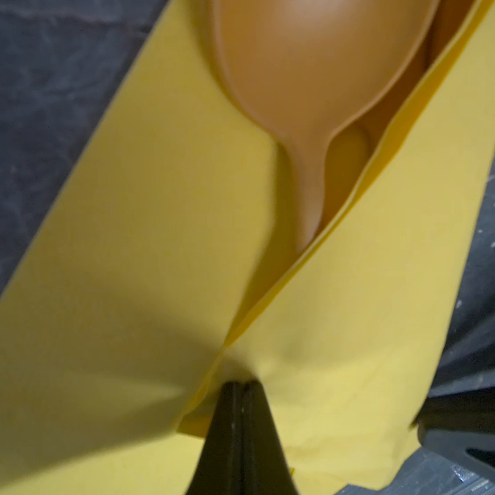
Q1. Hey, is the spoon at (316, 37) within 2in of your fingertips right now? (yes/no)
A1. no

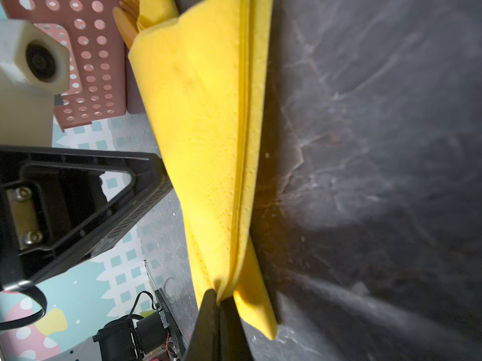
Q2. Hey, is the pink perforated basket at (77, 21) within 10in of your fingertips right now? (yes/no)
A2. yes

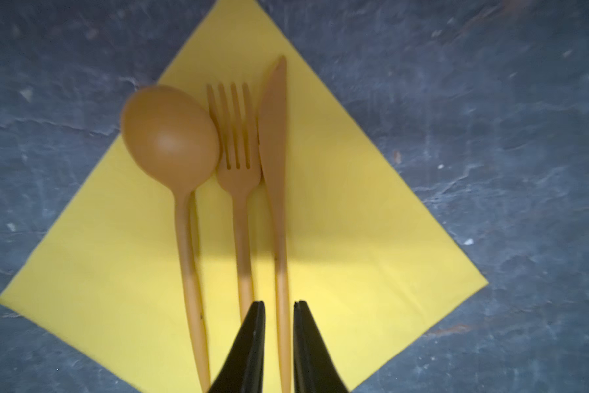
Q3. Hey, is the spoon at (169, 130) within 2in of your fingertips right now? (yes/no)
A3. no

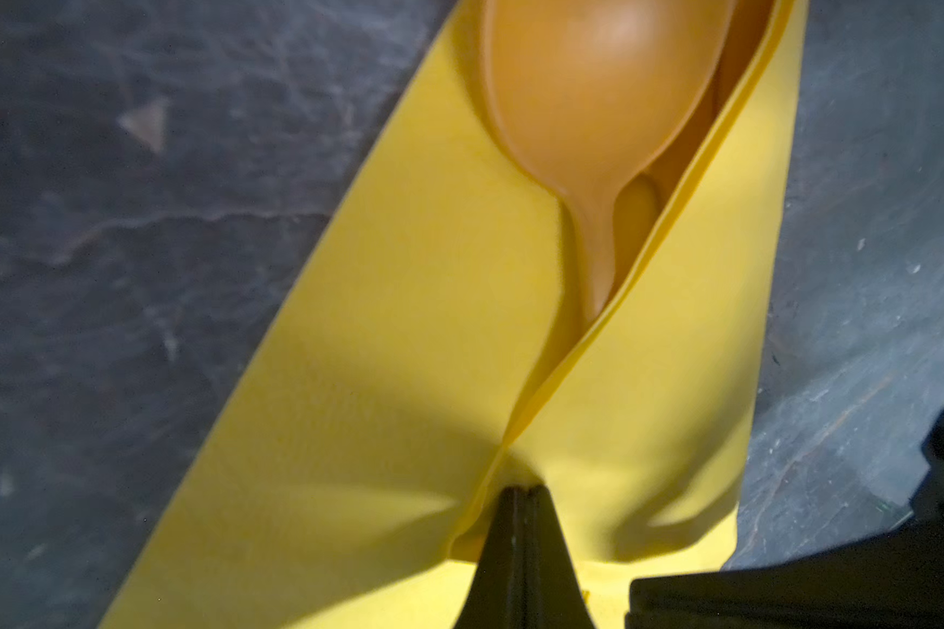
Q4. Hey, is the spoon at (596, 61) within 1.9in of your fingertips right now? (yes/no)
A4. no

